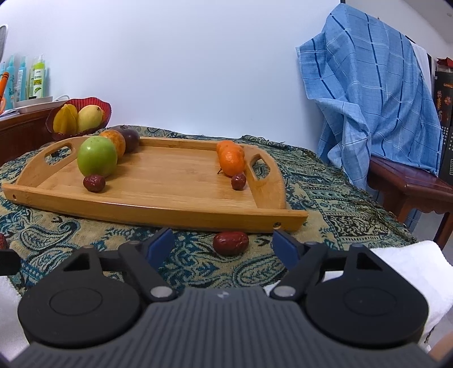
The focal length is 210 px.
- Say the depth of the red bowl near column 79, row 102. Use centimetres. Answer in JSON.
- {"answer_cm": 57.3}
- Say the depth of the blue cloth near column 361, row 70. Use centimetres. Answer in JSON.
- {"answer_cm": 55.2}
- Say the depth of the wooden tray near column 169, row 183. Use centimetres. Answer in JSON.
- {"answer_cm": 26.9}
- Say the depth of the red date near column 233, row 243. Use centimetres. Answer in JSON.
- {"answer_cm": 17.5}
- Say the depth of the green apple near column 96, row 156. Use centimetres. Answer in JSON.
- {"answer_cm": 22.9}
